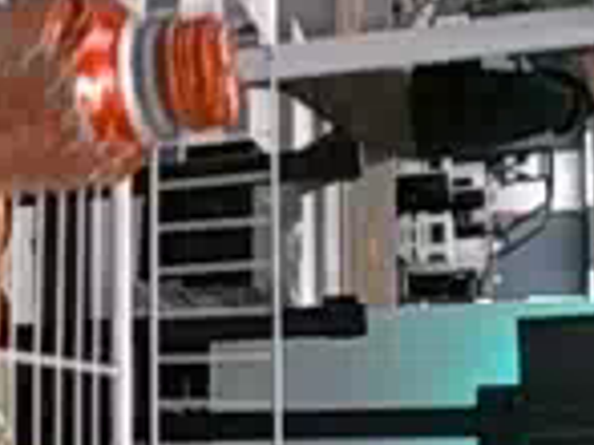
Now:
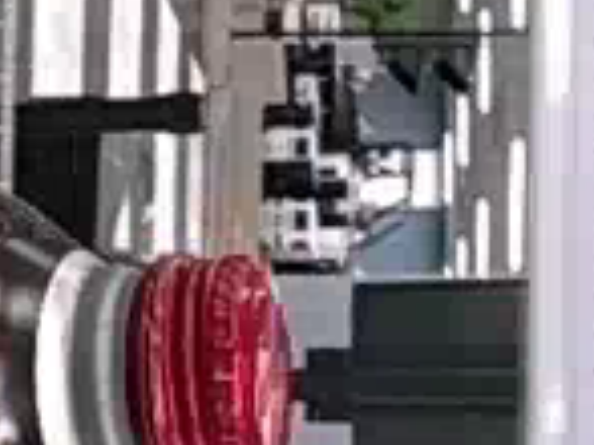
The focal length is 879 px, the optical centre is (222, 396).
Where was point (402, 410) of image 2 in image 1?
[574, 444]
